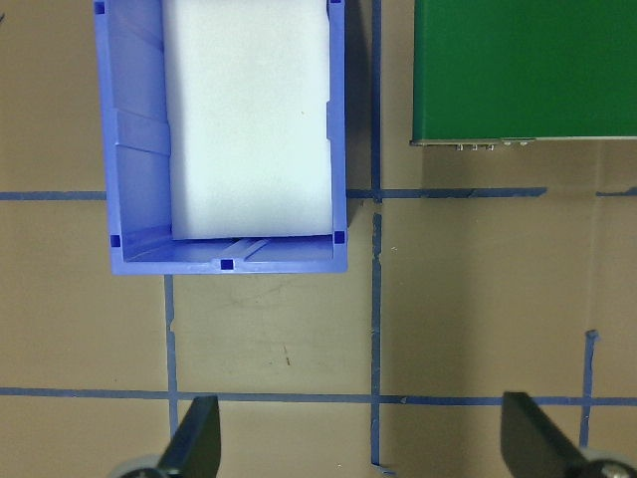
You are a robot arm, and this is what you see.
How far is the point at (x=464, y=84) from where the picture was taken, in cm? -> 42.4 cm
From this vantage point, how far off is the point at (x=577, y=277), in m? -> 0.508 m
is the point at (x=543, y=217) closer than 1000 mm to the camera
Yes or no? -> Yes
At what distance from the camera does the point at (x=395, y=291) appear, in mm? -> 522 mm
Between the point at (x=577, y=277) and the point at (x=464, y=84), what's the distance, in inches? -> 10.0 in
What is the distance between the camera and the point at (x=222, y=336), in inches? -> 21.3 in
